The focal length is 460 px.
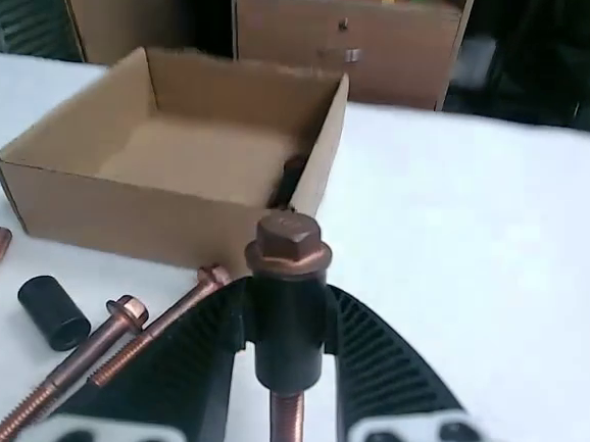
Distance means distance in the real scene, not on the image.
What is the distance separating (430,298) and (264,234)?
15.0cm

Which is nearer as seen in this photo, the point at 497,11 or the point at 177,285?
the point at 177,285

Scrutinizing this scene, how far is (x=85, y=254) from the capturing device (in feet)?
0.825

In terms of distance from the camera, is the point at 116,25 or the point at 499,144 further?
the point at 116,25

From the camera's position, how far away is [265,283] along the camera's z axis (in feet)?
0.383

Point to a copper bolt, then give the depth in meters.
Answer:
(287,248), 0.116 meters

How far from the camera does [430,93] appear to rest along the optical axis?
117.5cm

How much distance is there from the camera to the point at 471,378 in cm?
20.5

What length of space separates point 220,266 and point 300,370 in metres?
0.112

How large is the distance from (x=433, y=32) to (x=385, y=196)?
902 mm

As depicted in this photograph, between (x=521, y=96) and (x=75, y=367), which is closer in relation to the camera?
(x=75, y=367)

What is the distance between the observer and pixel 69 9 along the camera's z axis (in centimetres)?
106.6

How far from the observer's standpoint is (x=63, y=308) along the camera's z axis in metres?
0.202

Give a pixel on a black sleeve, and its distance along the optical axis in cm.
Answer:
(287, 338), 12.2 cm

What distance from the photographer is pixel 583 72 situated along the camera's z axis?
1.515m

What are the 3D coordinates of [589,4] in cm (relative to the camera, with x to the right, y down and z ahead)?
(102.8, -75.6, 158.8)

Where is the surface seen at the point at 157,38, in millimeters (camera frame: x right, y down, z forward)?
(-425, -566, 1448)

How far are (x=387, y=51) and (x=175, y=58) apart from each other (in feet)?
2.899

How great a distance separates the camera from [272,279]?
115mm
